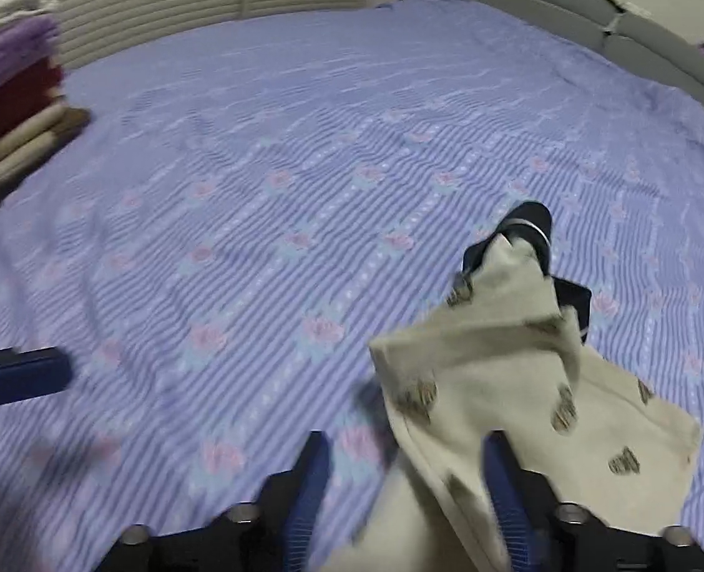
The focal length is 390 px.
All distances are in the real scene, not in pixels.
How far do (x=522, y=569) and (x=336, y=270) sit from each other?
0.648 feet

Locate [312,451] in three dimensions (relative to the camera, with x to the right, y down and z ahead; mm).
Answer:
(-13, 48, 106)

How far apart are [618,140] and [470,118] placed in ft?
1.11

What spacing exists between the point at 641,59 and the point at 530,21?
0.48m

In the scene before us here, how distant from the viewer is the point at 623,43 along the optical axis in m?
1.04

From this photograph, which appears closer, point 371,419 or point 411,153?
point 371,419

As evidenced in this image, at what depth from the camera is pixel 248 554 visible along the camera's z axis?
0.210 feet

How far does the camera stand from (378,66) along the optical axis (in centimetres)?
52.7

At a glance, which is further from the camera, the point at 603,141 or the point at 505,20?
the point at 505,20

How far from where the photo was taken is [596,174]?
0.38m

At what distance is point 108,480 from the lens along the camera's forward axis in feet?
0.47

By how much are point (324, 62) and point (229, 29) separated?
0.41 meters

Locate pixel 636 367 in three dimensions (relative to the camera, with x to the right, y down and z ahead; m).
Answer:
(0.195, 0.051, 0.209)

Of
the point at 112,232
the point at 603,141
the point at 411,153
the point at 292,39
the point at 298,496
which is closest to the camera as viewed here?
the point at 298,496

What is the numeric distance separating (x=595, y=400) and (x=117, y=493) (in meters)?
0.26

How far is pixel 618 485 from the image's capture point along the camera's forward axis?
15.2cm

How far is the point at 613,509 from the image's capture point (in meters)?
0.14

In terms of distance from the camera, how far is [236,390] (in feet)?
0.60

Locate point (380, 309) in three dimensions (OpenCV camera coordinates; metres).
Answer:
(0.016, 0.014, 0.223)

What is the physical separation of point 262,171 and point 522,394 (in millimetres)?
252

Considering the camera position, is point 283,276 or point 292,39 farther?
point 292,39

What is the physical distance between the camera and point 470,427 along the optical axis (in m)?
0.14

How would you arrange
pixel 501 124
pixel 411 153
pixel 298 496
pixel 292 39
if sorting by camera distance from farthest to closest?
pixel 292 39 → pixel 501 124 → pixel 411 153 → pixel 298 496
